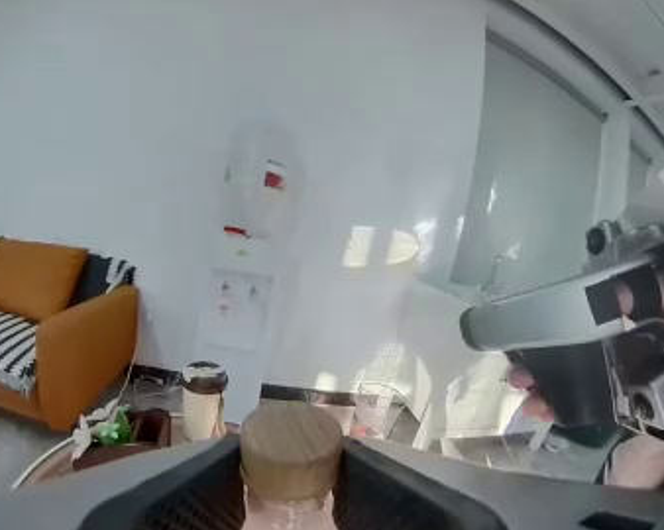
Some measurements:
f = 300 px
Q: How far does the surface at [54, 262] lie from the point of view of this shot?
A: approximately 0.985 meters
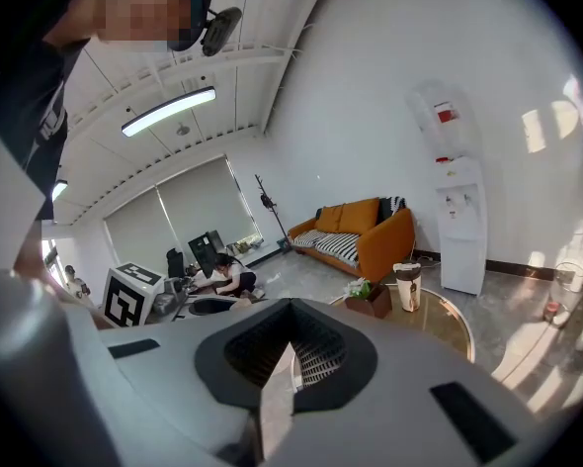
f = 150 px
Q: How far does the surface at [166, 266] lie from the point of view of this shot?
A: approximately 2.712 meters
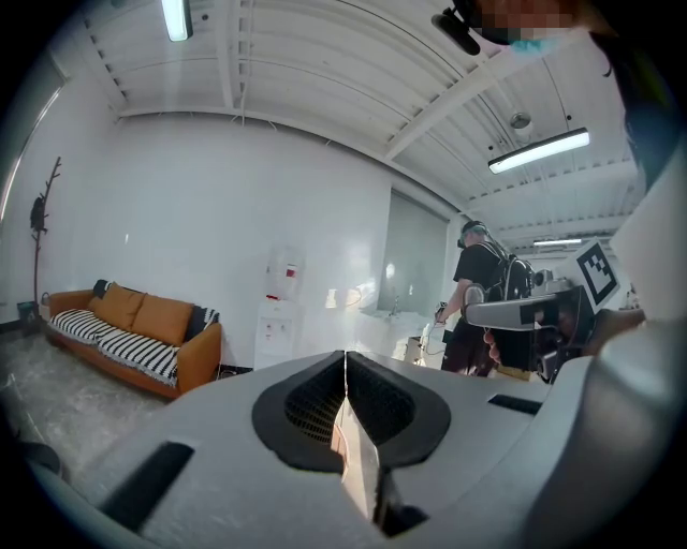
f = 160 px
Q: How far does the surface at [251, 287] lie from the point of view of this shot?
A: approximately 1.389 meters
